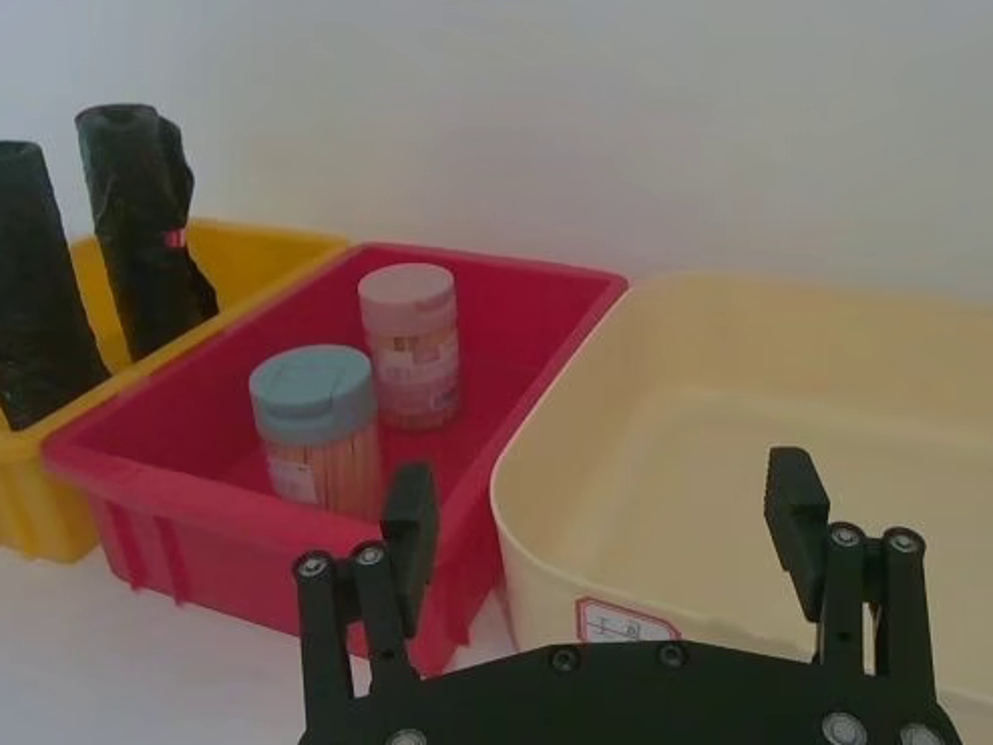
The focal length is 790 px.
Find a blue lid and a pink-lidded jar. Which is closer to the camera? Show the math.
Blue lid: at (314, 392), depth ≈ 31.2 cm
Pink-lidded jar: at (407, 300), depth ≈ 39.5 cm
Depths: 31.2 < 39.5
Closer: blue lid
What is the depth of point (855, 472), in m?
0.407
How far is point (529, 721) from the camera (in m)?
0.106
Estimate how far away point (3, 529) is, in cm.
34.2
